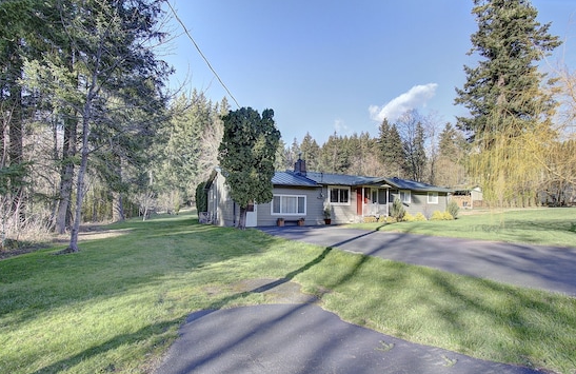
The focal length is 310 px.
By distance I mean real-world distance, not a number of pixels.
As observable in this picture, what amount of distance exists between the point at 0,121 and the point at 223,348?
530 inches

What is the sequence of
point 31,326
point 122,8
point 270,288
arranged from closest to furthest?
point 31,326 < point 270,288 < point 122,8

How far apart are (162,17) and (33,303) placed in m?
10.1

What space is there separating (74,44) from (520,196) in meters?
16.1

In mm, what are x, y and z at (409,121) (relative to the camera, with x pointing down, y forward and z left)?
(-7974, 38066, -14929)

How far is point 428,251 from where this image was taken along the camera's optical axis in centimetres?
870

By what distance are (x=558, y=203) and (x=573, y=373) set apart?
38.1 ft

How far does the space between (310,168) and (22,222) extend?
55098 millimetres

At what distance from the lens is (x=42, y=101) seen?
12660 mm

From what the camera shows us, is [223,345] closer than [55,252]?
Yes

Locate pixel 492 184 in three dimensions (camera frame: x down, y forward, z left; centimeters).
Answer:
(-5, 1050, -700)

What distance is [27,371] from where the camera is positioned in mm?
2788

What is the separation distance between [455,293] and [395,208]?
17302mm

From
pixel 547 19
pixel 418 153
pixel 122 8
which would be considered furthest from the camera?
pixel 418 153

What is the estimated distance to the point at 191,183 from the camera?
4435 cm

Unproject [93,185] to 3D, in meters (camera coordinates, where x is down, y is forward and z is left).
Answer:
(-0.04, 21.73, 13.78)

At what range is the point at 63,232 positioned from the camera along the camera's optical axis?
1507 cm

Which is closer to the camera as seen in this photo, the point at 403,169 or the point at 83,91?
the point at 83,91

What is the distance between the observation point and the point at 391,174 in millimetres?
46473

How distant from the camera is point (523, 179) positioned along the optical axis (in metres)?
9.85

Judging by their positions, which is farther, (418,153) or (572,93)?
(418,153)

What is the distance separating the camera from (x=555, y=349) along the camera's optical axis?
3.25 metres

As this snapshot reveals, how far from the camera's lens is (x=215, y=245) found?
11409 millimetres
